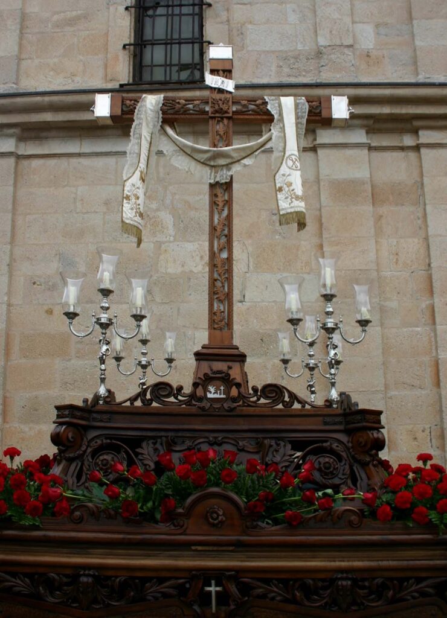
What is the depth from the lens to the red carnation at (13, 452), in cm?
413.7
